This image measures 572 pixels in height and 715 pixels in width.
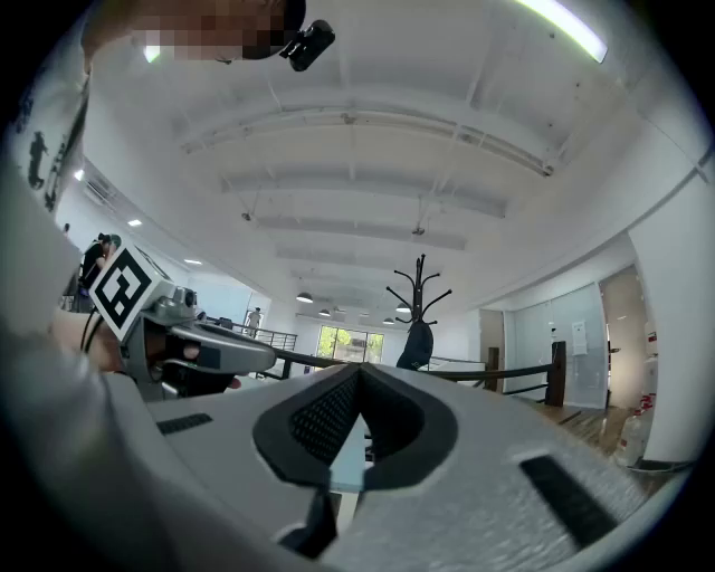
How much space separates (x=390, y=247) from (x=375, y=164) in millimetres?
2327

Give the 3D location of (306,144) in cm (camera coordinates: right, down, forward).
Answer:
(-77.2, -204.0, 203.0)

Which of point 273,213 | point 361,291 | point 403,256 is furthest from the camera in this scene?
point 361,291

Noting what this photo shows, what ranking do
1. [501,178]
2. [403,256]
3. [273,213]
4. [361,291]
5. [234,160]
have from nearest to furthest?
[501,178], [234,160], [273,213], [403,256], [361,291]

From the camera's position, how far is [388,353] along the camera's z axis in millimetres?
6750

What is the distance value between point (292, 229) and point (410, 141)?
3.269 meters

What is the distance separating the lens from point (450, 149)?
1678 millimetres

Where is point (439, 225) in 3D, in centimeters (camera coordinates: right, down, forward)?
(171.1, -121.7, 328.1)

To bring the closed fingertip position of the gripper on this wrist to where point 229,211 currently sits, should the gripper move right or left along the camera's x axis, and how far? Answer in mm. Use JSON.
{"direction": "left", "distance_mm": 3136}

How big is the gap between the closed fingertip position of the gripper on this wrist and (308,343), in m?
7.195

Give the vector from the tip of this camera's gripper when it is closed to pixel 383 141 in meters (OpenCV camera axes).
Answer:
(0.346, -1.984, 1.794)

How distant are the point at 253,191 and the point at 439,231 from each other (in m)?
4.078

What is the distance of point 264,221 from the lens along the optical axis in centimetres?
389.1

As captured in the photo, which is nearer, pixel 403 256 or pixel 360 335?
pixel 403 256

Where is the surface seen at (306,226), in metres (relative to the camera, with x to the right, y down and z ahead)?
(-1.296, -1.397, 3.975)

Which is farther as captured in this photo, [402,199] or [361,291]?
[361,291]

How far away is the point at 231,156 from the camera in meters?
2.109

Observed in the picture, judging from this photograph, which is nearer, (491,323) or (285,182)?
(285,182)

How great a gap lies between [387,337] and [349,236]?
4778 millimetres

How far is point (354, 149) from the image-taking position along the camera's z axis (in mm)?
2041

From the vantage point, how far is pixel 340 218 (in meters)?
3.629

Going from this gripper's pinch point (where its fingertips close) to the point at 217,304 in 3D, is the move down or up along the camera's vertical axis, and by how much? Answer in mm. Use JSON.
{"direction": "down", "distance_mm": 740}

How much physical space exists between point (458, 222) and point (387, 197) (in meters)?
1.599

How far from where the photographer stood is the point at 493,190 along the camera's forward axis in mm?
2163

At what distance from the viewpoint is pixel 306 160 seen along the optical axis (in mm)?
2302

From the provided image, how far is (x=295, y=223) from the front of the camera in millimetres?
3935

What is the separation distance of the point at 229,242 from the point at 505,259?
664.0 cm
